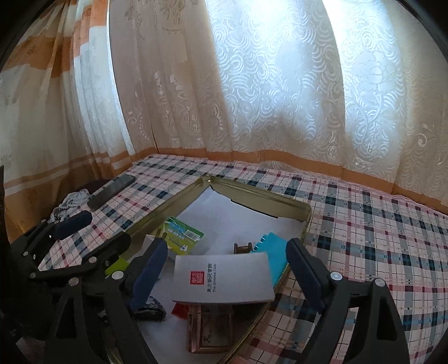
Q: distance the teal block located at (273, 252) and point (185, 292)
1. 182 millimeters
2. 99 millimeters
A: 2.
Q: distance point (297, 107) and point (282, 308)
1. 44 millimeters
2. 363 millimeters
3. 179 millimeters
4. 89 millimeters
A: 2.
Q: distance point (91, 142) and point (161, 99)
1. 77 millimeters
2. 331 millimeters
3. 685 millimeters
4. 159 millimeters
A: 3.
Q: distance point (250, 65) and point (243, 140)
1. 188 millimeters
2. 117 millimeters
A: 1.
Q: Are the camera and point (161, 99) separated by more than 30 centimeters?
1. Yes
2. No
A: 1.
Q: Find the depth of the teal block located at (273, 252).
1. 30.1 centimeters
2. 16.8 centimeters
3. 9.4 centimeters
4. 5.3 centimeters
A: 2.
